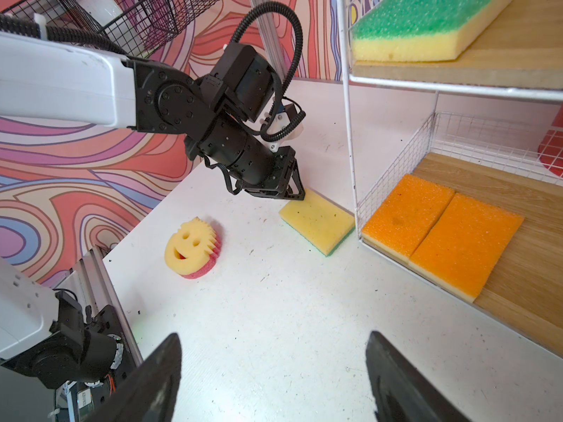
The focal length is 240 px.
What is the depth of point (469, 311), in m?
0.268
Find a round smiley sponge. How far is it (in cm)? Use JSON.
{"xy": [193, 247], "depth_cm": 42.9}
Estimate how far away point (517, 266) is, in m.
0.265
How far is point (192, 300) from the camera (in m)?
0.411
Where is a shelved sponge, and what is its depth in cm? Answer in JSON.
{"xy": [406, 30], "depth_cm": 14.2}
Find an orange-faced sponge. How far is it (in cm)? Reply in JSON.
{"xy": [456, 257], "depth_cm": 27.3}
